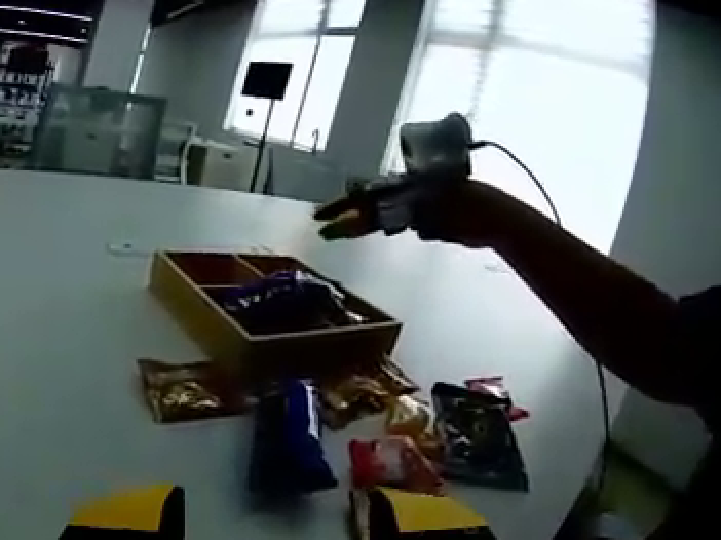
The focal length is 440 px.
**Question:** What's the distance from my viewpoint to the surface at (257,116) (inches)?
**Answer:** Around 155.3 in.

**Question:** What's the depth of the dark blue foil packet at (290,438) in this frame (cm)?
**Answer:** Roughly 23.1 cm.

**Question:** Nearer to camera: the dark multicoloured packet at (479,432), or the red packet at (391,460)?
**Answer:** That's the red packet.

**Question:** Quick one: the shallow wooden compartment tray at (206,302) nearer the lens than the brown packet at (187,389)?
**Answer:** No.

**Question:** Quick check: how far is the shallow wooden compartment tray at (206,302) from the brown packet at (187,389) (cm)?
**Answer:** Roughly 9.7 cm in a straight line.

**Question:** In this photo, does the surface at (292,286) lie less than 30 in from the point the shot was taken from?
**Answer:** Yes.

